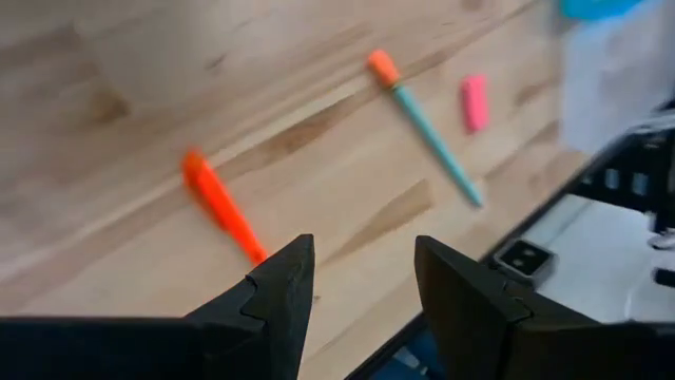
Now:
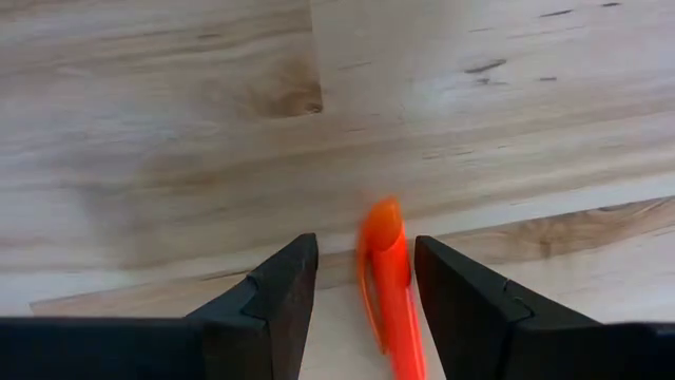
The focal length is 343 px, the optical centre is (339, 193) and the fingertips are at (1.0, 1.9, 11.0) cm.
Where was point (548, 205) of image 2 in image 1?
[280, 125]
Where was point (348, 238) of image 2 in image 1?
[177, 178]
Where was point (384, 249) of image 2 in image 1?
[201, 178]
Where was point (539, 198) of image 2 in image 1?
[274, 123]
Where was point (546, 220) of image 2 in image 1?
[283, 133]
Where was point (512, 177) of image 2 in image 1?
[255, 116]
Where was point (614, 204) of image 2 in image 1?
[313, 113]
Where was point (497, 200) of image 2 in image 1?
[252, 131]
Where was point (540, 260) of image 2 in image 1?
[290, 154]
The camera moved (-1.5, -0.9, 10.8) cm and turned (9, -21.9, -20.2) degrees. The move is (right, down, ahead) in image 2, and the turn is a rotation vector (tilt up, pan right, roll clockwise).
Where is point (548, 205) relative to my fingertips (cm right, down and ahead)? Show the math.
In image 1: (280, 125)
Lens distortion: small
Without the rotation = (280, 125) rotated by (-9, 21.9, 20.2) degrees = (428, 186)
Shift in x = 428 - 548 = -120 px
Pixels from centre = 428 - 339 = 89 px
Depth = (focal length × move right - pixels from centre × move ahead) / shift = (343 × (-1.5) - 89 × 10.8) / (-120) = (-514.5 - 961.2) / (-120) = -1475.7 / (-120) = 12.3 cm
Right of the camera = (x - centre x) × depth / focal length = (548 - 339) × 12.3 / 343 = 7.5 cm
Down from the camera = (y - centre y) × depth / focal length = (205 - 193) × 12.3 / 343 = 0.4 cm
Offset = (right, down, depth) - fingertips = (7.5, 0.4, 12.3) - (1.0, 1.9, 11.0) = (6.5, -1.5, 1.3) cm
Between the fingers? no
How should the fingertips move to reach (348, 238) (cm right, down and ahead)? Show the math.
In image 1: (177, 178)
Lens distortion: small
Without the rotation = (177, 178) rotated by (-9, 21.9, 20.2) degrees = (321, 202)
Shift in y = 202 - 238 = -36 px
Pixels from centre = 202 - 193 = 9 px
Depth = (focal length × move down - pixels from centre × move ahead) / shift = (343 × (-0.9) - 9 × 10.8) / (-36) = (-308.7 - 97.2) / (-36) = -405.9 / (-36) = 11.3 cm
Right of the camera = (x - centre x) × depth / focal length = (348 - 339) × 11.3 / 343 = 0.3 cm
Down from the camera = (y - centre y) × depth / focal length = (238 - 193) × 11.3 / 343 = 1.5 cm
Offset = (right, down, depth) - fingertips = (0.3, 1.5, 11.3) - (1.0, 1.9, 11.0) = (-0.7, -0.4, 0.3) cm
Between the fingers? yes
